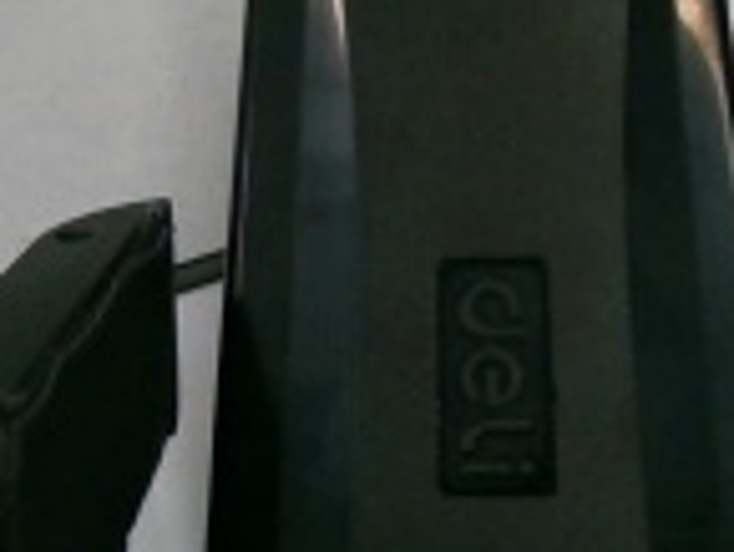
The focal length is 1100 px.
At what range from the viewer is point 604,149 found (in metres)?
0.10

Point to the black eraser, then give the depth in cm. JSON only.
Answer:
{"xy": [493, 321], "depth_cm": 9.8}

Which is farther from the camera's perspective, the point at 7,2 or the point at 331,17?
the point at 7,2

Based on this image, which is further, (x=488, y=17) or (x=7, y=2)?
(x=7, y=2)

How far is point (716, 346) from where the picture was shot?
3.75 inches

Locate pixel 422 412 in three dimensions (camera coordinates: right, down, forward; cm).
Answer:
(0.5, 1.2, 9.6)

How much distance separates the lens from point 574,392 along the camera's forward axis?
0.312 feet

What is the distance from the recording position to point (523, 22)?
0.351ft

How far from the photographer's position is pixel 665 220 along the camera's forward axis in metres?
0.10

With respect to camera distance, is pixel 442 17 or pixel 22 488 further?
pixel 442 17

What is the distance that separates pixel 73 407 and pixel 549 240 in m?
0.05

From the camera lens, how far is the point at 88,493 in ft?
0.25

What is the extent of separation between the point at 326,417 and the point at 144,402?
0.02 m

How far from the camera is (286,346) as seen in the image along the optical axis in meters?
0.10

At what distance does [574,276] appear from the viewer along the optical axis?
0.10 m

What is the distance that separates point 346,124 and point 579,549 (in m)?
0.04

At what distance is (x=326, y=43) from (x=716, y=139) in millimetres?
39

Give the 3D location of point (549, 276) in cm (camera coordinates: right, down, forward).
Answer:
(1.6, 0.0, 9.9)
